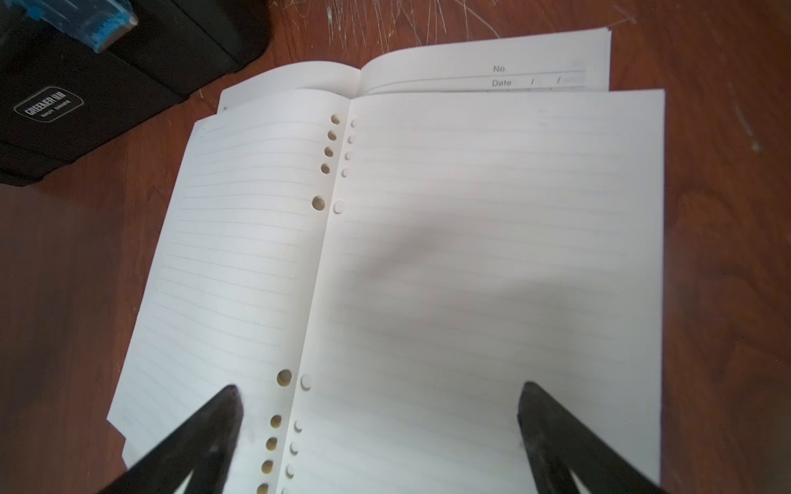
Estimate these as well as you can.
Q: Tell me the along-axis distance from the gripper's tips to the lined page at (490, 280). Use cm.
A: About 4.6 cm.
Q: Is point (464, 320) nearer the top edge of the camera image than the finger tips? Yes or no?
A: Yes.
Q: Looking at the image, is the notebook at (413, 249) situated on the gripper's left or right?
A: Right.
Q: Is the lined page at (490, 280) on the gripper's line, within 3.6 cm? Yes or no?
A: No.
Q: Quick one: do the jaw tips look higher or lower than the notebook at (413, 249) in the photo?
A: Lower.
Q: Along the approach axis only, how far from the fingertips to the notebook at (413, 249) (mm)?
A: About 64 mm.
